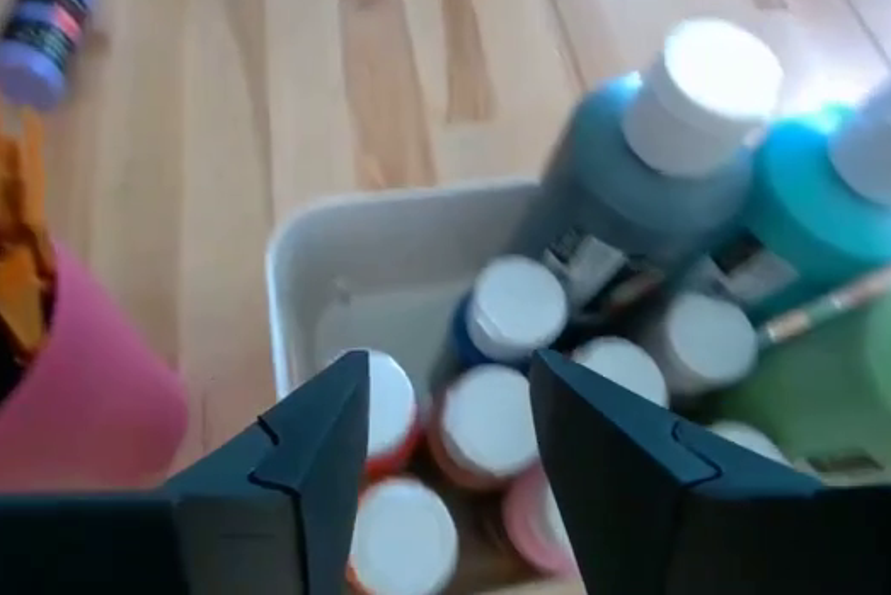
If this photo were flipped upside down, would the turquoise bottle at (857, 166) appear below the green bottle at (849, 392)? yes
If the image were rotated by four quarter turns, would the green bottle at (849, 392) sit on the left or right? right
